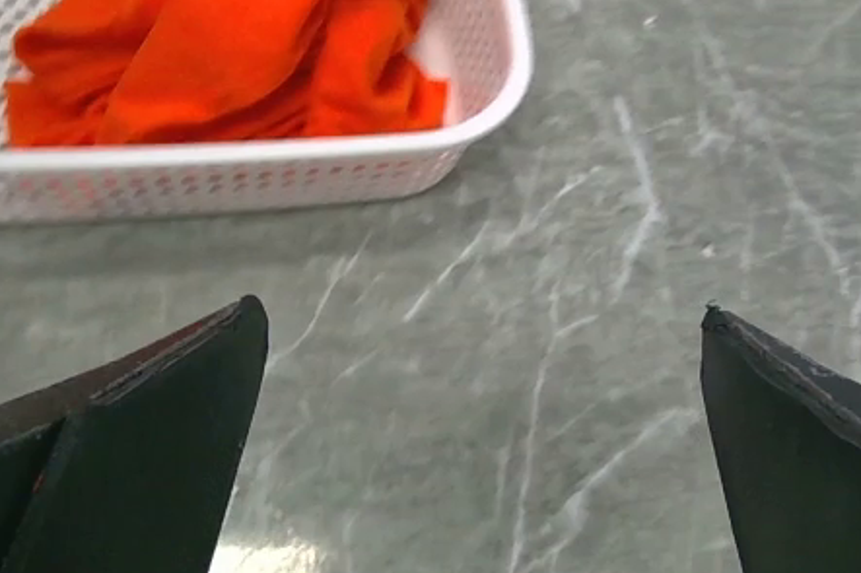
Prompt: Looking at a transparency of this image from its reverse side, is the shirt @ <232, 26> to the right or left?
1. right
2. left
Response: 1. right

Prompt: Imagine wiping the image blank with a sideways stroke beginning at the left border. Does the shirt @ <232, 26> vanish ahead of the centre point?
1. no
2. yes
Response: 2. yes

